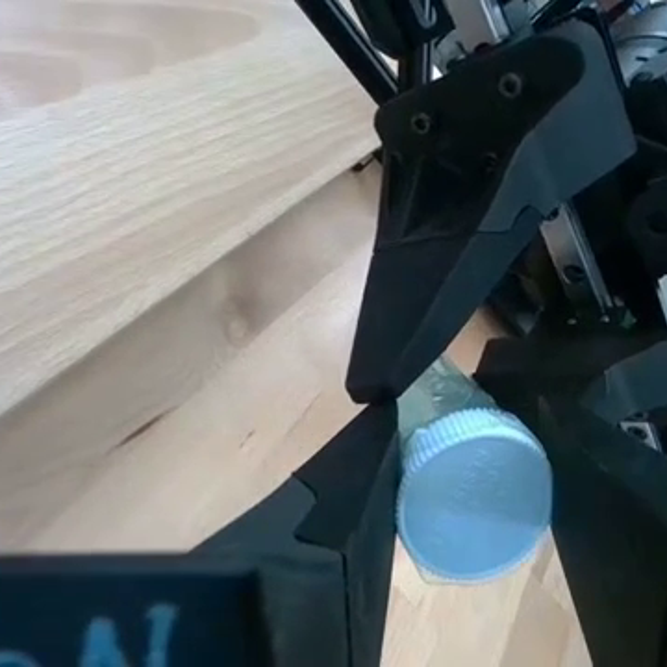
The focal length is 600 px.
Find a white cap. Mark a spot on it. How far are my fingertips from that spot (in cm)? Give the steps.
Where the fingertips would meet: at (476, 434), depth: about 10.9 cm
White cap: at (477, 478), depth: about 9.2 cm
Forward = object depth - fingertip depth = 9.2 - 10.9 = -1.7 cm
Right of the fingertips: about -0.2 cm
Down from the fingertips: about 0.4 cm
Total distance = sqrt(forward^2 + right^2 + down^2) = sqrt((-1.7)^2 + (-0.2)^2 + 0.4^2) = 1.8 cm
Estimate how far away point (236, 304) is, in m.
0.331
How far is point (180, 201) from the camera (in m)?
0.279
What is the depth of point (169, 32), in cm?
31.7
